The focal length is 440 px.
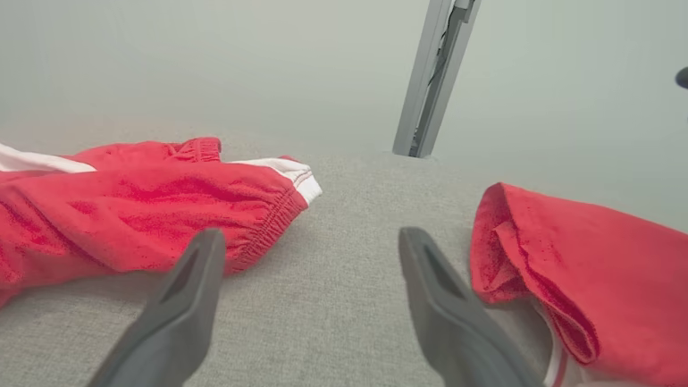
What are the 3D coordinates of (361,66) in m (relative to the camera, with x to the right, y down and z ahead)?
(0.027, -0.204, 0.721)

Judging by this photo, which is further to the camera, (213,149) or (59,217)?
(213,149)

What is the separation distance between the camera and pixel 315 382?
20.2 centimetres

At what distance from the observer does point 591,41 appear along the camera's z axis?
0.694 metres

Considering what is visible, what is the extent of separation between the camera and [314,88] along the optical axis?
741mm

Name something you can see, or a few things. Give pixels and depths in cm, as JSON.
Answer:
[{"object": "crumpled garment", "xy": [59, 217], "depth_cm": 19.6}, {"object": "folded garment", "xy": [648, 316], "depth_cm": 22.7}]

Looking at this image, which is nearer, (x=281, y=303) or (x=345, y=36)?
(x=281, y=303)

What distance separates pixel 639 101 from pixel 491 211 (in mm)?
593

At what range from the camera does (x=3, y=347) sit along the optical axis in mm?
188

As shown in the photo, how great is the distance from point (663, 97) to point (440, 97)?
353 millimetres

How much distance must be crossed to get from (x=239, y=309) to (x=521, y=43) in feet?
2.130

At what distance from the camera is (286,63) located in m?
0.721

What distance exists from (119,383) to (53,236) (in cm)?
17.0

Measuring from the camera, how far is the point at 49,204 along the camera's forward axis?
19.8 centimetres

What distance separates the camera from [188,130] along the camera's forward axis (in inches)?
17.31

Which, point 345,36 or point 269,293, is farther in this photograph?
point 345,36

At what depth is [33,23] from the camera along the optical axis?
70.4cm

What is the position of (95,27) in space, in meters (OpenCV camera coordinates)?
(-0.412, -0.276, 0.704)
